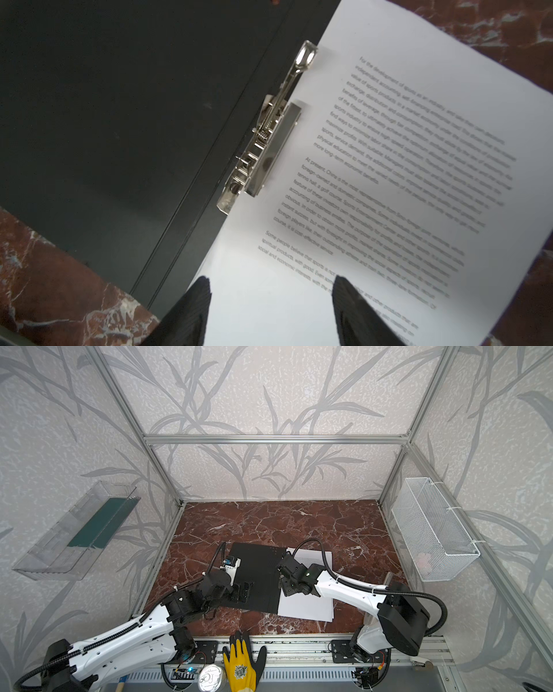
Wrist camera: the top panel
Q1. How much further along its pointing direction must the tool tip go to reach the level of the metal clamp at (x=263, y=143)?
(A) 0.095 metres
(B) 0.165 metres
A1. (A)

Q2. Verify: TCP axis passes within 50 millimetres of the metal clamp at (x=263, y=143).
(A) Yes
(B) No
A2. (A)

